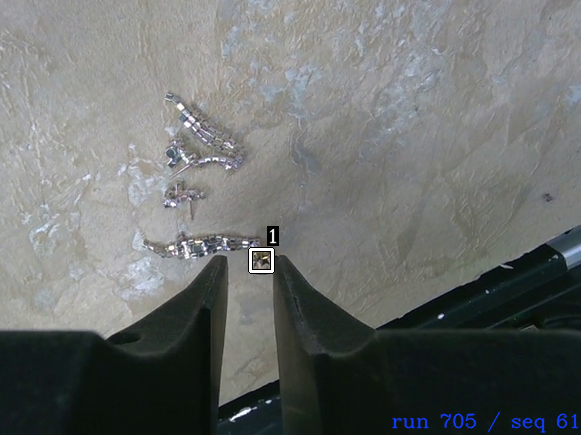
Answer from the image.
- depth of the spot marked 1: 17.4 centimeters.
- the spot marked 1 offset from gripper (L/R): 0.5 centimeters right.
